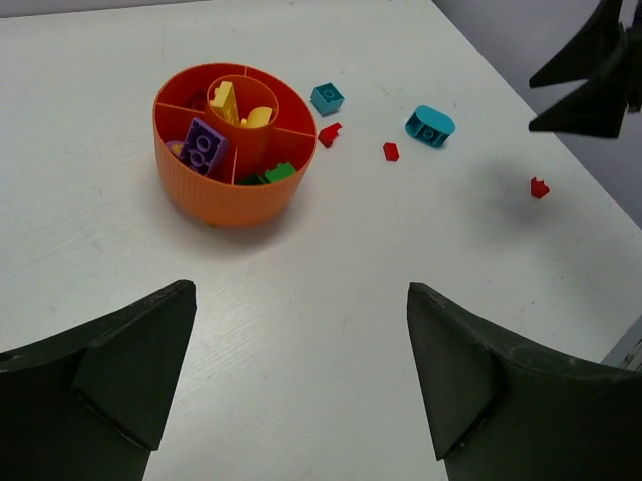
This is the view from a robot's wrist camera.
In the image, the sideways direction away from the purple brick @ (x=204, y=150) for the gripper is right.
Compared with the jaws, the orange bowl @ (x=224, y=204) is further to the left in the image.
